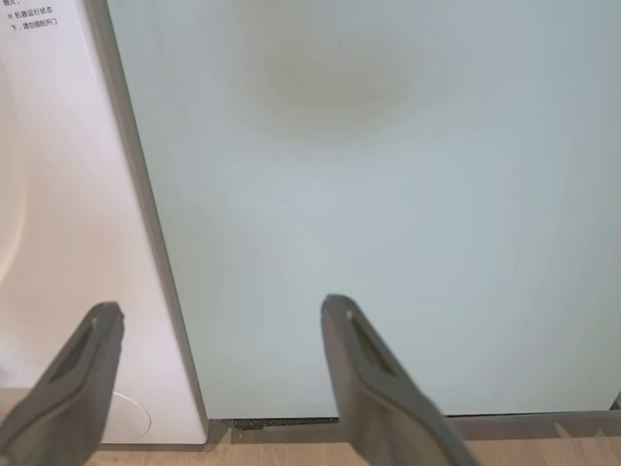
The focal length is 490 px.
How much extra distance from the camera does the spot at x=230, y=371 have compared with the spot at x=392, y=400, in cm? Number only. Answer: 39.1
I'd like the distance from the camera to the spot at x=473, y=8. I need it in cm. Number only. Answer: 29.2
How far into the scene is the cabinet at pixel x=433, y=144, counting from the camera, in cm? Number only. Answer: 34.0
Along the viewing direction, how far away is the spot at x=499, y=65, in cm? Number only. Answer: 31.4
